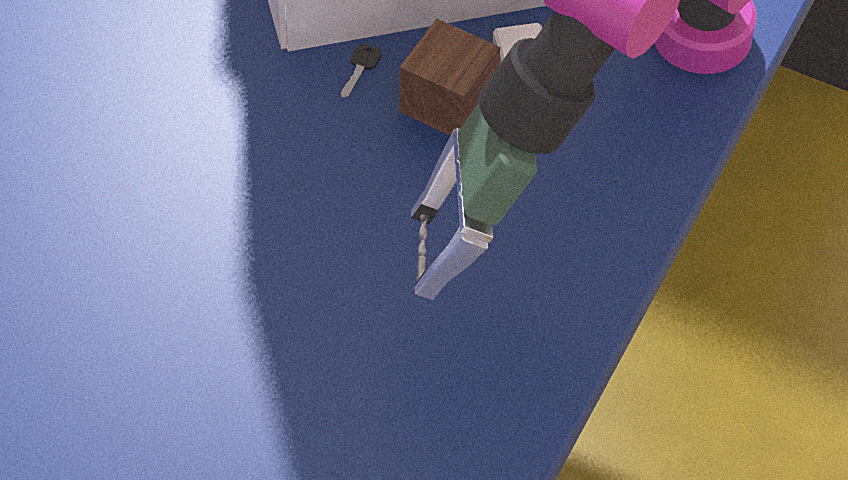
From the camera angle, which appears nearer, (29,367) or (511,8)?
(29,367)

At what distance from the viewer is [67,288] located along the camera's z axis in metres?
1.648

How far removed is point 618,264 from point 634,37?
304mm

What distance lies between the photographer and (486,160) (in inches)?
58.20

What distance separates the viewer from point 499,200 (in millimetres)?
1476

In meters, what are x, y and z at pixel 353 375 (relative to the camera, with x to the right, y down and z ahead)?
(-0.049, 0.095, 1.610)

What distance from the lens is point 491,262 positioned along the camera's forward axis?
166.7 cm

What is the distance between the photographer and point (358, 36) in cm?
178.4

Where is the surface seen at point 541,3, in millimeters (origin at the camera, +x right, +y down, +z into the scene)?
(92, -185, 1805)

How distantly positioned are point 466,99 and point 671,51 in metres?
0.177

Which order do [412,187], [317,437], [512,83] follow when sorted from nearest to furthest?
[512,83] < [317,437] < [412,187]

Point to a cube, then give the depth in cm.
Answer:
[445, 76], 169.5 cm

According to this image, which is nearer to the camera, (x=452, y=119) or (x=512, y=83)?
(x=512, y=83)

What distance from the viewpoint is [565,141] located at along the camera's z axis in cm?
173.2

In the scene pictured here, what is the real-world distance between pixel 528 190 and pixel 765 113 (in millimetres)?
980

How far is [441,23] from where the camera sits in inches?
67.90

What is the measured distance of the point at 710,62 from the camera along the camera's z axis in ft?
5.760
